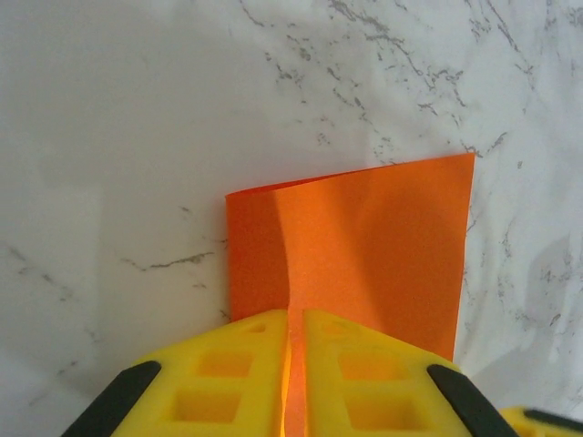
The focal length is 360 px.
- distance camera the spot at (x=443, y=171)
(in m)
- 0.117 metres
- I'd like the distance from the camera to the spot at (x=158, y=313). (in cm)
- 7.3 centimetres
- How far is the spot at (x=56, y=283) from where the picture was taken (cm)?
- 6.1 centimetres
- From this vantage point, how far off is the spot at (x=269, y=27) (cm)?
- 7.4 centimetres
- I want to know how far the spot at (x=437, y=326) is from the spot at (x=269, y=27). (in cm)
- 11.9 centimetres
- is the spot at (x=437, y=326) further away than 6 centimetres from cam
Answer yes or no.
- yes
